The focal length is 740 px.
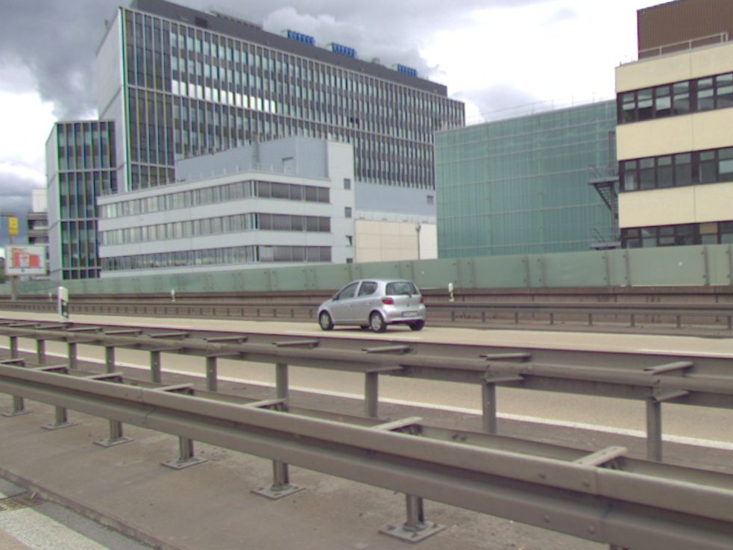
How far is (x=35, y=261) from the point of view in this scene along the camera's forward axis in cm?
6901

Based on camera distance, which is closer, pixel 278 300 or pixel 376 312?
pixel 376 312

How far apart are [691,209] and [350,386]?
127 feet

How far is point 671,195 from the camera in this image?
43.1 metres

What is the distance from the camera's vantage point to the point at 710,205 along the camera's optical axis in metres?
41.4

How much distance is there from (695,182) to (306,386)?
3941cm

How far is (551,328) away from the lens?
19.8 m

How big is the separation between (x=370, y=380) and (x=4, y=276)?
64.8 metres

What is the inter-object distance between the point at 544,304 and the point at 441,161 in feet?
154

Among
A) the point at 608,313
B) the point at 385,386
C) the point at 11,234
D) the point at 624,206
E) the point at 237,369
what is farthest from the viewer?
the point at 11,234

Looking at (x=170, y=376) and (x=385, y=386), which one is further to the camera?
(x=170, y=376)

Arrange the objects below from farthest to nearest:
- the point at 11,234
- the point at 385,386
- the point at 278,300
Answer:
the point at 11,234, the point at 278,300, the point at 385,386

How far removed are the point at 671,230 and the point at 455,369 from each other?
1631 inches

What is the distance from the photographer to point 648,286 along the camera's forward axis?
19.3 meters

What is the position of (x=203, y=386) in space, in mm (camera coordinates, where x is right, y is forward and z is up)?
(-1863, 9118, -1274)

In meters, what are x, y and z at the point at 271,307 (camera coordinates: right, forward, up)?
(-3.78, 31.62, -1.28)

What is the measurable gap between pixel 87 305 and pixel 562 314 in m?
35.5

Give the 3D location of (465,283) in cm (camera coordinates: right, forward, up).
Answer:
(334, 2460, -29)

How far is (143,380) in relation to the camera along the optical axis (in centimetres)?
983

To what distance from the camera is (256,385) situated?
9.03m

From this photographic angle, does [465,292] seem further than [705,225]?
No

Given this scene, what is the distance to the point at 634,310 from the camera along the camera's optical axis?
18.3 meters

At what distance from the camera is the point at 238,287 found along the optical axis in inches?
1428
